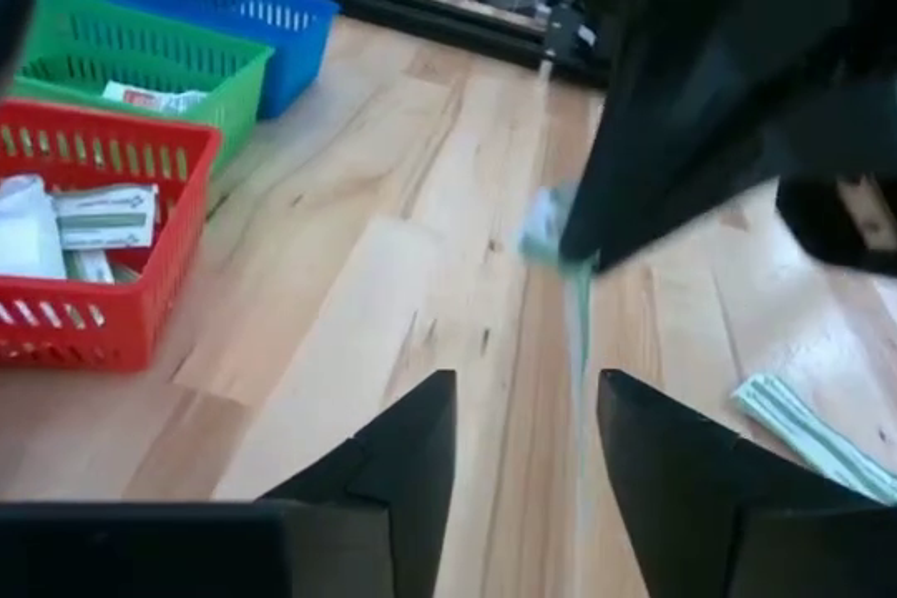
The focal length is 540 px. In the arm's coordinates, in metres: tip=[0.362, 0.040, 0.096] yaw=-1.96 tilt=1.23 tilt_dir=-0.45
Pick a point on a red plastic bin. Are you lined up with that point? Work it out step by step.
Red plastic bin: pixel (25, 323)
Spot straight below the gripper: below the image
Error right in the image ≈ -0.156 m
Error up in the image ≈ 0.061 m
Image right, in the arm's axes = (cos(yaw), sin(yaw)) = (cos(-1.96), sin(-1.96)) = (-0.379, -0.925)
Image up, in the arm's axes = (-sin(yaw), cos(yaw)) = (0.925, -0.379)
Move = error right * image right + error up * image up = -0.156 * (-0.379, -0.925) + 0.061 * (0.925, -0.379) = (0.116, 0.121) m
New position = tip + move = (0.362, 0.040) + (0.116, 0.121) = (0.478, 0.161) m
Distance to move = sqrt(0.116^2 + 0.121^2) = 0.168 m
Lined up (within 0.02 m)? 0.168 >= 0.02, so no
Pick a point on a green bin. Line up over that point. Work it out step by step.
Green bin: pixel (100, 42)
Spot straight below the gripper: below the image
Error right in the image ≈ -0.244 m
Error up in the image ≈ 0.286 m
Image right, in the arm's axes = (cos(yaw), sin(yaw)) = (cos(-1.96), sin(-1.96)) = (-0.379, -0.925)
Image up, in the arm's axes = (-sin(yaw), cos(yaw)) = (0.925, -0.379)
Move = error right * image right + error up * image up = -0.244 * (-0.379, -0.925) + 0.286 * (0.925, -0.379) = (0.357, 0.117) m
New position = tip + move = (0.362, 0.040) + (0.357, 0.117) = (0.719, 0.157) m
Distance to move = sqrt(0.357^2 + 0.117^2) = 0.376 m
Already lined up (within 0.02 m)? 0.376 >= 0.02, so no
